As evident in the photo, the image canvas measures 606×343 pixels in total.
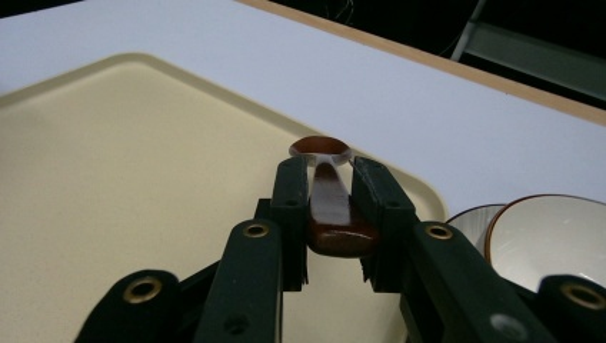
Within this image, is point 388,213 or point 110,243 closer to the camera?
point 388,213

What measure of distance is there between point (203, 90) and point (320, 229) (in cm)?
38.0

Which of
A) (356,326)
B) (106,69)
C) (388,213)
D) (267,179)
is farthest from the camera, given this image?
(106,69)

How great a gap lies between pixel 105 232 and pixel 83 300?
0.059 metres

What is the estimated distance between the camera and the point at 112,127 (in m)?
0.353

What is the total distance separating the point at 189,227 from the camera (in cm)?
27.7

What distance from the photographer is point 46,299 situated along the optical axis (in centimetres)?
22.5

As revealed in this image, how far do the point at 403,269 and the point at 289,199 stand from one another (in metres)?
0.035

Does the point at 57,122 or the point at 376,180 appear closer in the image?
the point at 376,180

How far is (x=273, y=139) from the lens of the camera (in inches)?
14.41

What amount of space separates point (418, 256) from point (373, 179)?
31 millimetres

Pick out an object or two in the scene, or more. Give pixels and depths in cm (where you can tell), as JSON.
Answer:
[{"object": "spoon handle", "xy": [329, 207], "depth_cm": 9.2}, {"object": "bowl", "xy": [550, 236]}]

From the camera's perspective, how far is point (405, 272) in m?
0.079

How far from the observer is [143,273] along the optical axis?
62mm

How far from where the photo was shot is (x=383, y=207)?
0.261 feet

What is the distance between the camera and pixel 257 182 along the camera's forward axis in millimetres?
319

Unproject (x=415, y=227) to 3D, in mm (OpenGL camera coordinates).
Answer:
(27, -14, -75)

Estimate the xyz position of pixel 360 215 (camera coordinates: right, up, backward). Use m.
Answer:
(0.017, -0.013, -0.089)
